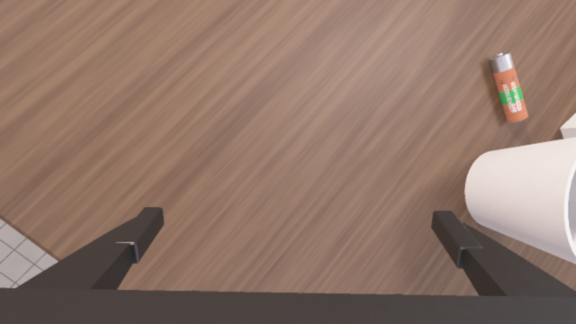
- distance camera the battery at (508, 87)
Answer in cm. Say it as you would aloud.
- Twenty-nine centimetres.
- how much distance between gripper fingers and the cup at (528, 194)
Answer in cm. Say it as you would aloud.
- Seventeen centimetres.
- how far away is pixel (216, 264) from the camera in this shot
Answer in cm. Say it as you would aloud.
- Twenty-two centimetres.
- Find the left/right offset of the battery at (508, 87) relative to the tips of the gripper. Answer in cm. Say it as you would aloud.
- Right fifteen centimetres.
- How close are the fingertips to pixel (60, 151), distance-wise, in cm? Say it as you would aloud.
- Twelve centimetres.
